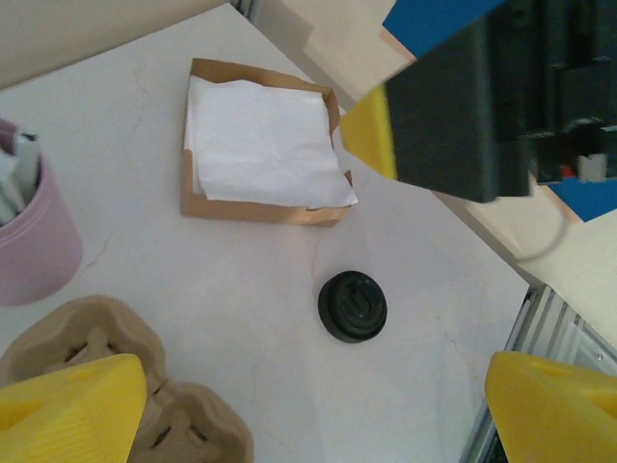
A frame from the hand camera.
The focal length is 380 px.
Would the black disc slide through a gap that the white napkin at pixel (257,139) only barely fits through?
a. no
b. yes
b

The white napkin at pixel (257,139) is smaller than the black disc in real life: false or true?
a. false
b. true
a

